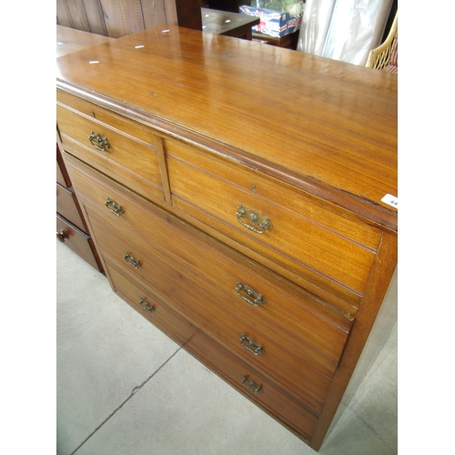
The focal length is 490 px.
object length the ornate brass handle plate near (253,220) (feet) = 0.3
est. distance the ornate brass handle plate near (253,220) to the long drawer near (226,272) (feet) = 0.8
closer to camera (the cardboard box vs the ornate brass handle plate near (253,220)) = ornate brass handle plate
